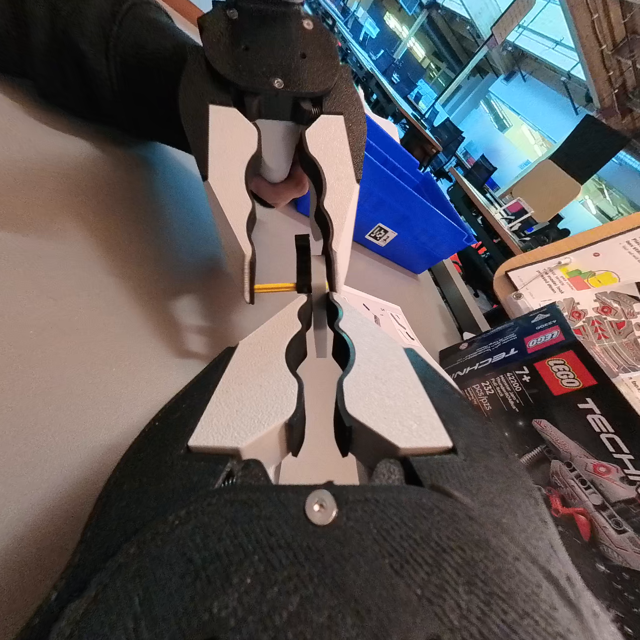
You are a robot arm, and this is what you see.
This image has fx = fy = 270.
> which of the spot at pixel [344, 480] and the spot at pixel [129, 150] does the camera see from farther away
spot at pixel [129, 150]
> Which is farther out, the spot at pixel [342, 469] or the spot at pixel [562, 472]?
spot at pixel [562, 472]
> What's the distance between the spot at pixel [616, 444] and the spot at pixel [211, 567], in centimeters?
29.0
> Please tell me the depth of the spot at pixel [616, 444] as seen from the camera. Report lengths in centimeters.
20.0
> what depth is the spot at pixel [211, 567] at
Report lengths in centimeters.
4.3
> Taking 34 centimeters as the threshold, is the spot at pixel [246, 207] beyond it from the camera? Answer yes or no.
No
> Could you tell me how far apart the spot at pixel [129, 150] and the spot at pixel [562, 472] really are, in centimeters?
45.0
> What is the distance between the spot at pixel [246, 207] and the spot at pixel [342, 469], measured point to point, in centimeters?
17.8
